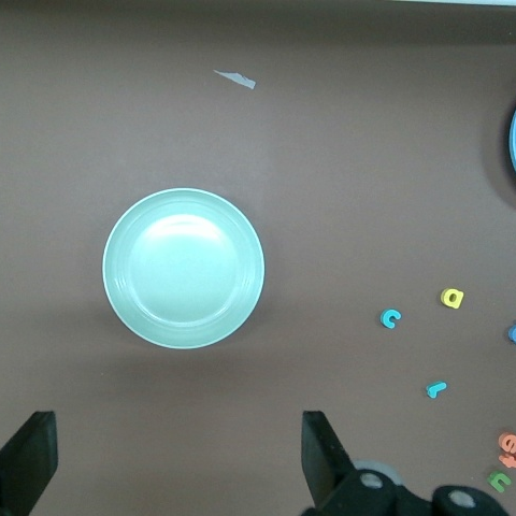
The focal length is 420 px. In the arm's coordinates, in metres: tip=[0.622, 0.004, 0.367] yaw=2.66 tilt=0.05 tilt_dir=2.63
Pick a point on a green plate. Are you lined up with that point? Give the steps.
Green plate: at (183, 269)
Where the gripper would land: (184, 286)
Gap right in the picture ≈ -0.001 m
Gap up in the picture ≈ 0.022 m
Picture right, in the arm's axes = (cos(yaw), sin(yaw)) = (cos(2.66), sin(2.66)) = (-0.886, 0.463)
Picture up, in the arm's axes = (-sin(yaw), cos(yaw)) = (-0.463, -0.886)
Move = gap right × picture right + gap up × picture up = -0.001 × (-0.886, 0.463) + 0.022 × (-0.463, -0.886) = (-0.009, -0.020) m
New position = tip + move = (0.622, 0.004) + (-0.009, -0.020) = (0.613, -0.016) m
Length of the move = √((-0.009)² + (-0.020)²) = 0.022 m
Lined up (within 0.02 m)? 0.022 ≥ 0.02, so no
